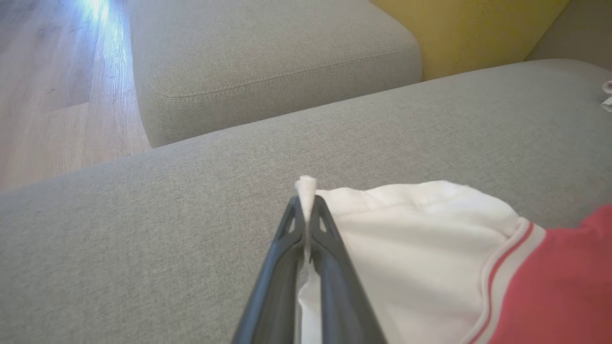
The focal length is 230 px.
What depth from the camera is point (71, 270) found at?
15.4cm

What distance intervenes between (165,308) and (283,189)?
4.47 inches

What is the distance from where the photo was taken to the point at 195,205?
0.613ft

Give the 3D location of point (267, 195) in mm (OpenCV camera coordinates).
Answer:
(-31, 11, 191)

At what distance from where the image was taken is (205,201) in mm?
188

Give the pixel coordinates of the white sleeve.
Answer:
(420, 229)

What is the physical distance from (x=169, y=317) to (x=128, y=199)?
10.8 cm

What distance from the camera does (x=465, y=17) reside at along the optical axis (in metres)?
0.438

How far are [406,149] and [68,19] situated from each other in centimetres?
198.1

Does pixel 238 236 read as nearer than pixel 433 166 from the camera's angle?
Yes

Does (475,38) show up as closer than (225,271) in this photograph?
No

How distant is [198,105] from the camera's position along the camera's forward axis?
1.129ft

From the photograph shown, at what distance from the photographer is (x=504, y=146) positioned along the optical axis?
0.759ft

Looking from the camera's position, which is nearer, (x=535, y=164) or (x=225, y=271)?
(x=225, y=271)

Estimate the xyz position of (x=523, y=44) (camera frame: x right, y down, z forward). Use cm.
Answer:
(51.0, -32.5, 51.7)

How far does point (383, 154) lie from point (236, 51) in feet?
0.982

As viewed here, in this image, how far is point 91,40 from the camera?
3.591 ft

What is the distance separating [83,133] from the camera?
74.2cm
